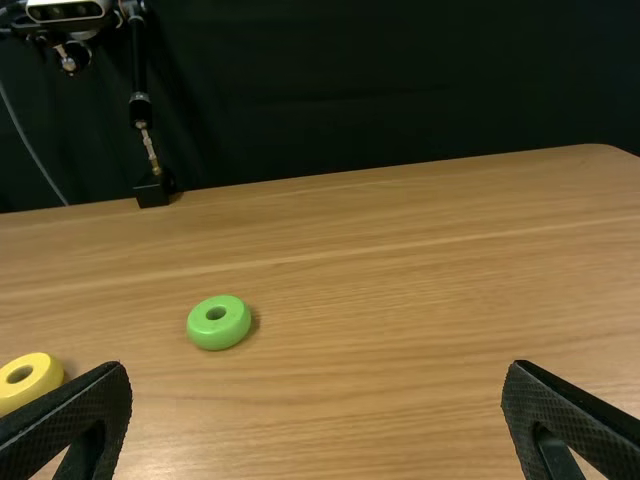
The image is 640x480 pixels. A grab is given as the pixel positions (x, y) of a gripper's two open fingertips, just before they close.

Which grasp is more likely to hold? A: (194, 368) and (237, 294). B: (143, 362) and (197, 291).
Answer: A

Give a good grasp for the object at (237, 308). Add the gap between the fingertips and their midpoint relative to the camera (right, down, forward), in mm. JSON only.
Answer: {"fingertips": [[177, 343], [262, 313]], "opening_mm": 75, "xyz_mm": [-79, 74, 333]}

